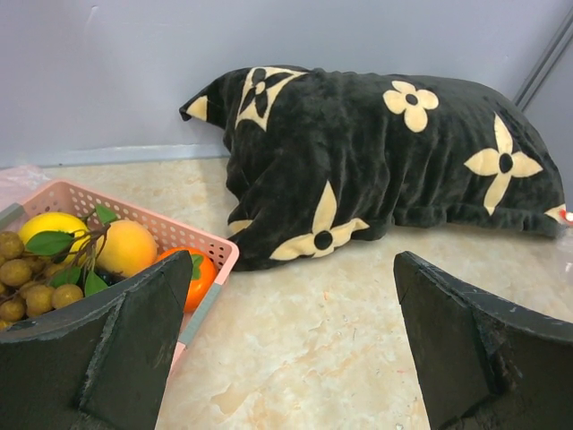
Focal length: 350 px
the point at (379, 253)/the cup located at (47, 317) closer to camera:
not in frame
lens-to-point at (500, 122) distance:
60.0 centimetres
